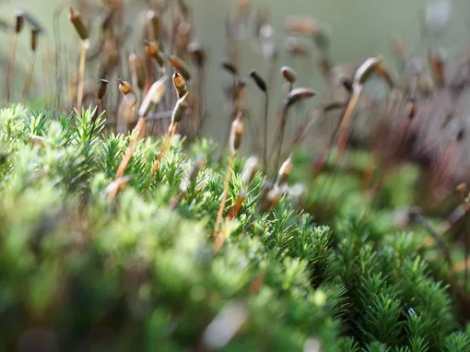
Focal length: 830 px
Measure how far the thin hair-like stalk at (230, 167) and the brown seed pod at (153, 97) are from each other. [centimetres]
Answer: 0.9 centimeters
The thin hair-like stalk at (230, 167), length end to end? [centimetres]
Answer: 1.2 centimeters
please estimate depth for the brown seed pod at (153, 97)
[centimetres]
Answer: 6.9 centimeters
Tell me how far into the scene the brown capsule at (237, 134) sits, measured from the camera. [centimetres]
Answer: 7.0 centimeters
Quick one: depth of the plant stem at (224, 195)? [centimetres]
Answer: 6.8 centimeters
